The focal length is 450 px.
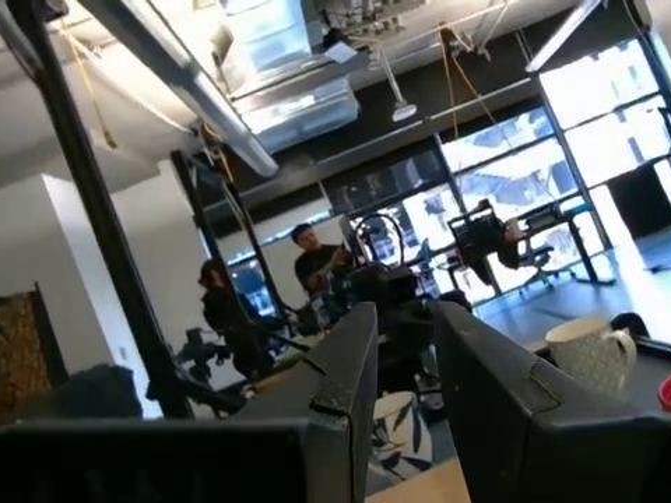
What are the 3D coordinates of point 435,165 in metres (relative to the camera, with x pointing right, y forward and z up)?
(1.087, 4.844, 0.928)

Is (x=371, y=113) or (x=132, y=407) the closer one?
(x=132, y=407)

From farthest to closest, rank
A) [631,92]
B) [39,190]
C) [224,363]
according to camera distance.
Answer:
1. [631,92]
2. [39,190]
3. [224,363]

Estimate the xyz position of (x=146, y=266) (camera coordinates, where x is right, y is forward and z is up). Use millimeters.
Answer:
(-1578, 3963, -123)

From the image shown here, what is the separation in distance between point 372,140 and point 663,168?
2925 millimetres

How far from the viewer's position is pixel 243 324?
2.227 metres

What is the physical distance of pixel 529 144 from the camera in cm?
468.4

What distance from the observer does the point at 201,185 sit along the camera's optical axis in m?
2.516

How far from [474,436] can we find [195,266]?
408.9 centimetres

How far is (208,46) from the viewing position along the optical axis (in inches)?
129.04

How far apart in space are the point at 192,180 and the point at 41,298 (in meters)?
2.007

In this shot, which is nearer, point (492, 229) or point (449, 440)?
point (449, 440)

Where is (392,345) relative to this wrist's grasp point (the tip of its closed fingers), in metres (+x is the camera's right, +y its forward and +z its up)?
(0.059, 0.516, -0.112)

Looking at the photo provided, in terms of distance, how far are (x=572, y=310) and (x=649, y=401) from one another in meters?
3.508

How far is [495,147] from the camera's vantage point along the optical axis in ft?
15.571

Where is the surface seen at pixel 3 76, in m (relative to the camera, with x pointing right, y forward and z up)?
(-1.869, 2.719, 0.993)

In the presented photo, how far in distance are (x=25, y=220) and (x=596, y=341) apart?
3.980 metres

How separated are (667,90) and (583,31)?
3.411 ft

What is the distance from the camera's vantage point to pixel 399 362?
26.12 inches

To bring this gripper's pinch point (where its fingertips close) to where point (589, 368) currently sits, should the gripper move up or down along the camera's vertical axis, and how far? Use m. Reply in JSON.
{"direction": "down", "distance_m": 0.131}

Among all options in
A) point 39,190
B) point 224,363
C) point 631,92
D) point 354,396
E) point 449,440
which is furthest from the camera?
point 631,92

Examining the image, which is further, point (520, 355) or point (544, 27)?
point (544, 27)

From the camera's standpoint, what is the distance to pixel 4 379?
10.449 ft

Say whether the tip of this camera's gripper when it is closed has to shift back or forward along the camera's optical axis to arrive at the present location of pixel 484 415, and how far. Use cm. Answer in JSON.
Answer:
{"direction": "back", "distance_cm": 3.5}

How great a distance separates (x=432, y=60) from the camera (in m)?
4.855

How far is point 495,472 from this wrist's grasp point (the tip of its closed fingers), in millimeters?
43

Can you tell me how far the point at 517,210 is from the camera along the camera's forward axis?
470.0 centimetres
